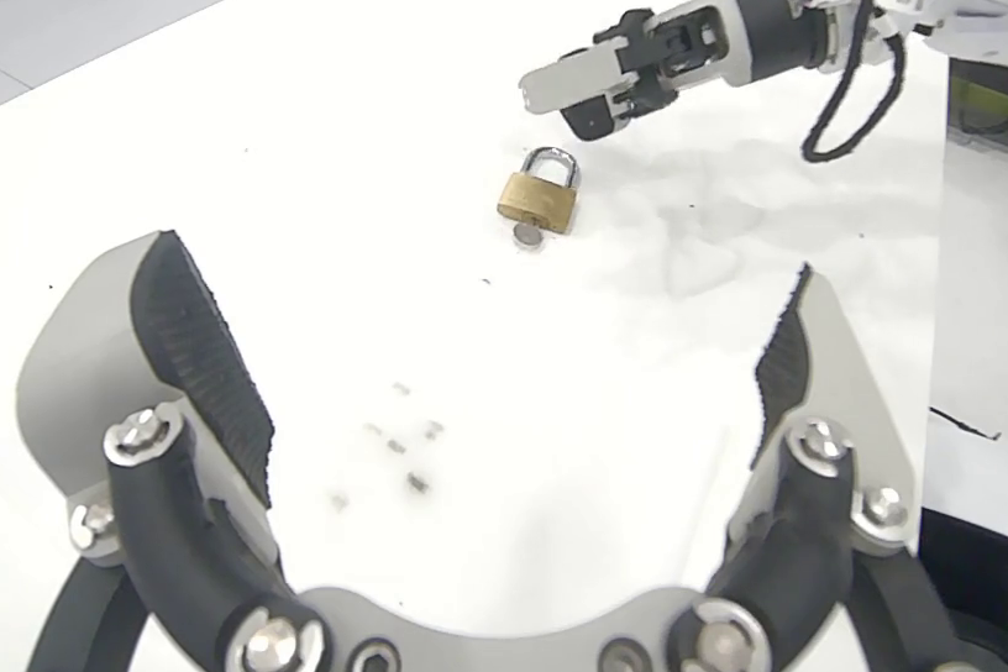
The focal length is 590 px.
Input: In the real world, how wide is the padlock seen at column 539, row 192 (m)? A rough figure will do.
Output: 0.04
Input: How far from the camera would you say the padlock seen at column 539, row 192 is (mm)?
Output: 353
